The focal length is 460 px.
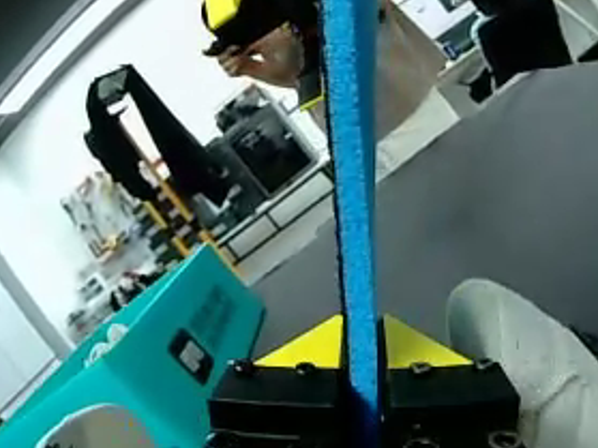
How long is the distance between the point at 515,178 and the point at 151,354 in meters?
0.428

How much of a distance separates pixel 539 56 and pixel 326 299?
6.117 ft

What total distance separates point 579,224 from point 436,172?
16.42 inches

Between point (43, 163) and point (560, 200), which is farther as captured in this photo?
point (43, 163)

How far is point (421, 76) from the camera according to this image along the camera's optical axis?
1.054 m

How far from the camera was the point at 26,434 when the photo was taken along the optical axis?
1.301 ft

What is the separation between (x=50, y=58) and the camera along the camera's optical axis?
2.782 meters

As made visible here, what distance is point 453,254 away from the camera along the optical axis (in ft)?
1.414

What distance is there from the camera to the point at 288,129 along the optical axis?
8.780ft

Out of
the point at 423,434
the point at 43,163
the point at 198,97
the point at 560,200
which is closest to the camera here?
the point at 423,434

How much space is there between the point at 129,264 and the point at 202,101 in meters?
1.330

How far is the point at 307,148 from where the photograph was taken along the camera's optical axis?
2696 millimetres

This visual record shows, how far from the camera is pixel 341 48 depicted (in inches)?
2.71

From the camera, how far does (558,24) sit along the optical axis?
175.5 centimetres

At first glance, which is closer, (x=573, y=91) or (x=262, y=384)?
(x=262, y=384)

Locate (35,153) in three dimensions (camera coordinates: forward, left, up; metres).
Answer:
(3.287, 2.214, 0.480)

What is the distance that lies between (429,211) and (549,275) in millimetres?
303

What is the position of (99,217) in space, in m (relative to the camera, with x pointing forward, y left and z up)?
(3.301, 1.556, -0.001)

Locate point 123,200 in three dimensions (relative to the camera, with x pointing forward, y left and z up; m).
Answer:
(3.254, 1.334, 0.136)

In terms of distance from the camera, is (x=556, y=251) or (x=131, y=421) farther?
(x=556, y=251)

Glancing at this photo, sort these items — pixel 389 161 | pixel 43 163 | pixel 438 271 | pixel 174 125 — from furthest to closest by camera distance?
pixel 43 163
pixel 174 125
pixel 389 161
pixel 438 271

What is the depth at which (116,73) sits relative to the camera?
220.2 centimetres

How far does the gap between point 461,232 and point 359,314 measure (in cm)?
39.8
